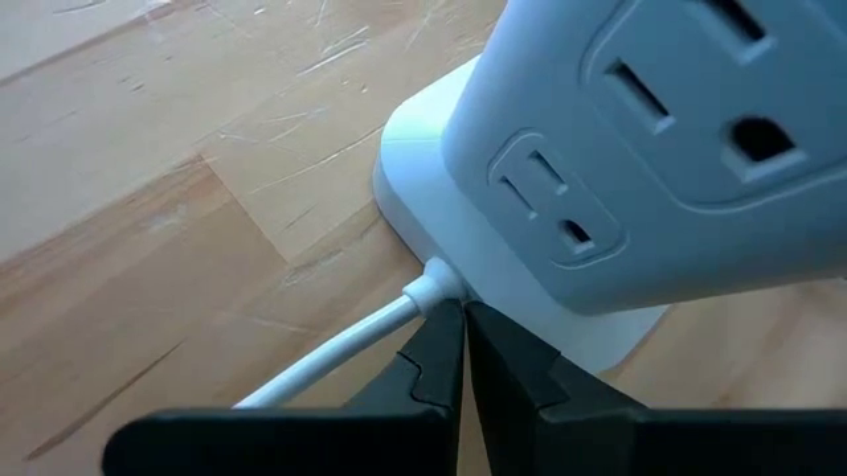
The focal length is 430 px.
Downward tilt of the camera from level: 72 deg
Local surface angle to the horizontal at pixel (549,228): 86 deg
